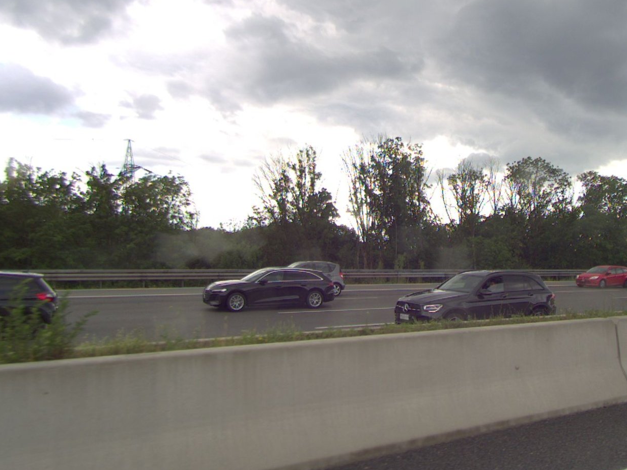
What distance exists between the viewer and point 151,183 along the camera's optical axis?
65549 millimetres

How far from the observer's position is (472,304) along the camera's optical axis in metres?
12.0

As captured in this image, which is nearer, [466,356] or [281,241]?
[466,356]

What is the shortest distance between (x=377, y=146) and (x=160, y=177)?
32.7 metres

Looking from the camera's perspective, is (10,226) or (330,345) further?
(10,226)

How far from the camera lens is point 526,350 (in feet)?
14.6

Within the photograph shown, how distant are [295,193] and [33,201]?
1176 inches

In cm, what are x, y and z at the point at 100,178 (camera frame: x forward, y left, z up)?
(6006, 2386, 616)

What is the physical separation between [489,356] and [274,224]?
206ft

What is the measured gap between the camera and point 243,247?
203 ft

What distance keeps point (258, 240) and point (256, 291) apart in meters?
49.1

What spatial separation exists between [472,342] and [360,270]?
93.8 ft

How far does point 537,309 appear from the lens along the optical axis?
9.63 meters

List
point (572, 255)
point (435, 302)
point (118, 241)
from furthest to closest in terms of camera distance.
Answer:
point (572, 255) > point (118, 241) > point (435, 302)

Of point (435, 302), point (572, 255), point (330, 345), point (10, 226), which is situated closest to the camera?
point (330, 345)

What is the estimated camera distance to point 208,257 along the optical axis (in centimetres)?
7170

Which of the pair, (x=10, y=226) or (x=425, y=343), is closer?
(x=425, y=343)

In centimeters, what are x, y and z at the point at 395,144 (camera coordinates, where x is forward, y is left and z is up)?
(7539, -1254, 1326)

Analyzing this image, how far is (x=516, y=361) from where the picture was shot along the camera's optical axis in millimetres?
4436

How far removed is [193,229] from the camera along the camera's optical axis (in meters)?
78.4

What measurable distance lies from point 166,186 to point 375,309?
53.1 m

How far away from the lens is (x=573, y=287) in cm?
2774

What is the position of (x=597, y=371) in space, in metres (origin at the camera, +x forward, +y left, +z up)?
(4.76, -2.87, -1.32)
